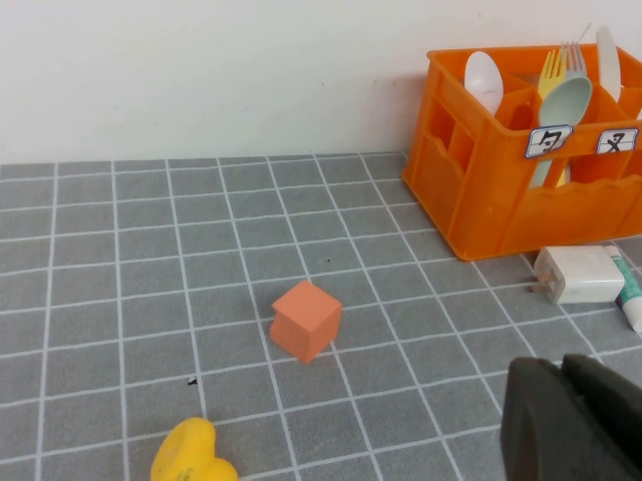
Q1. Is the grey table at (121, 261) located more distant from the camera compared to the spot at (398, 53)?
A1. No.

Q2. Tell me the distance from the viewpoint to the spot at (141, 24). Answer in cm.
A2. It's roughly 54.7 cm from the lens.

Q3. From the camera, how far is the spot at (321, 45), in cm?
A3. Estimated at 59.6 cm.

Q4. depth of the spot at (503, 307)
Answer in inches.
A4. The spot at (503, 307) sits about 20.3 in away.

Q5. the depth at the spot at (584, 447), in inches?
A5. About 3.2 in.

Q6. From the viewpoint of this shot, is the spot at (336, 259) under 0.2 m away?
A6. No.

